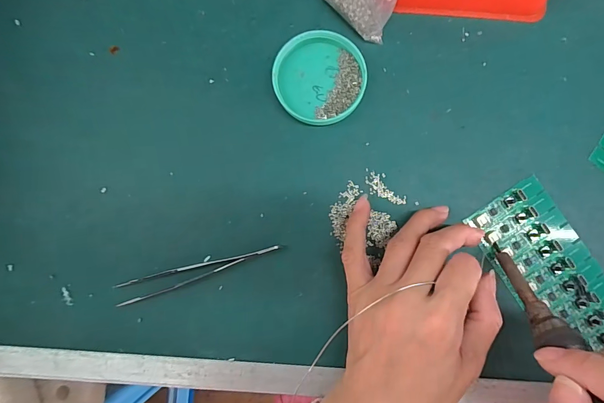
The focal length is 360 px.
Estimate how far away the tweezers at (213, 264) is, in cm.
24.8
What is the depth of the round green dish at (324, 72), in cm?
26.2
